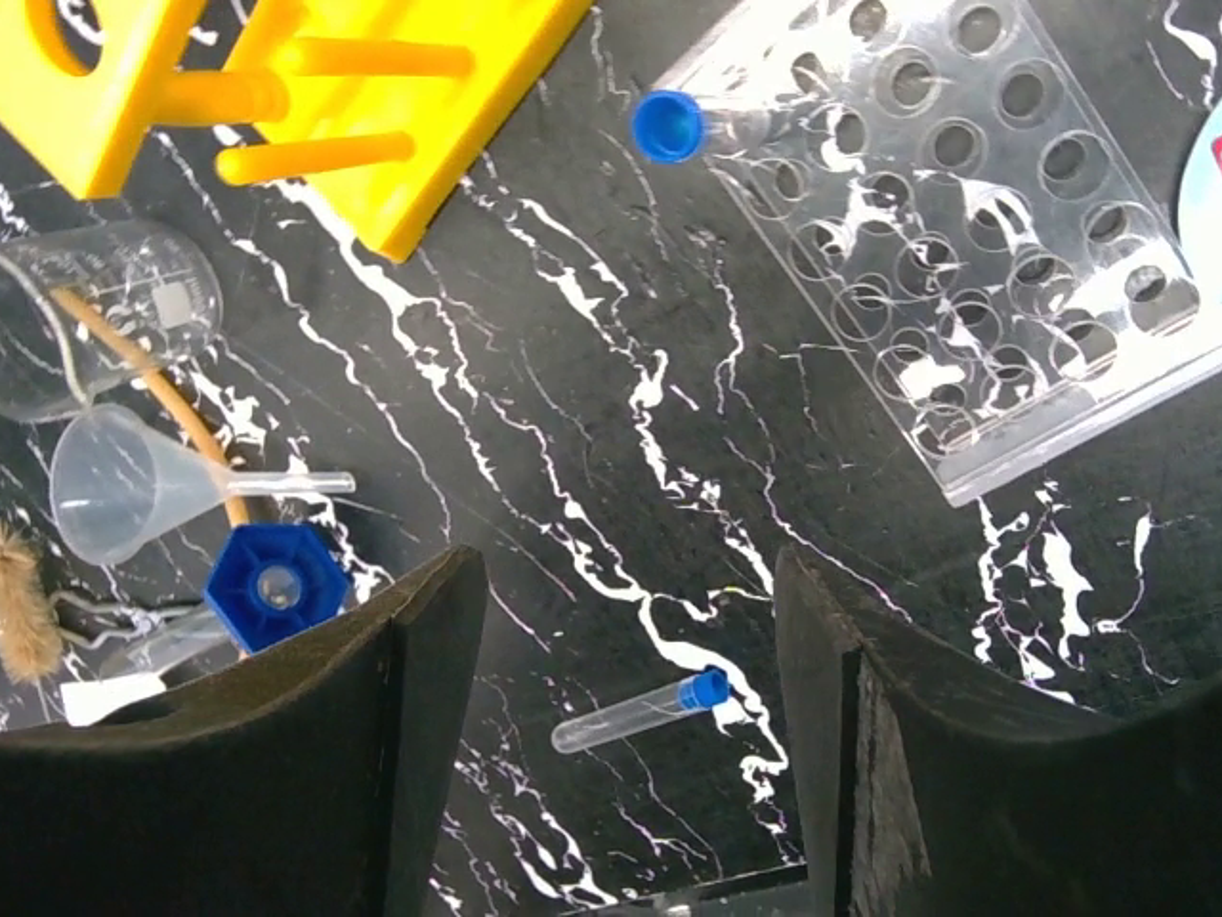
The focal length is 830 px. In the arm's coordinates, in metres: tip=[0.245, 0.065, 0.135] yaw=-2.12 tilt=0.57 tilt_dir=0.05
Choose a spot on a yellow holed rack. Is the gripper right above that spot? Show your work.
Yellow holed rack: pixel (365, 56)
Spot straight below the gripper: (774, 371)
Offset right in the image ≈ -0.086 m
Offset up in the image ≈ 0.087 m
Image right, in the arm's axes = (cos(yaw), sin(yaw)) = (cos(-2.12), sin(-2.12)) = (-0.522, -0.853)
Image up, in the arm's axes = (-sin(yaw), cos(yaw)) = (0.853, -0.522)
Move = offset right × image right + offset up × image up = -0.086 × (-0.522, -0.853) + 0.087 × (0.853, -0.522) = (0.119, 0.028) m
Goal = tip + move = (0.245, 0.065) + (0.119, 0.028) = (0.364, 0.093) m
Distance to move = √(0.119² + 0.028²) = 0.122 m
Lined up (within 0.02 m)? 0.122 ≥ 0.02, so no
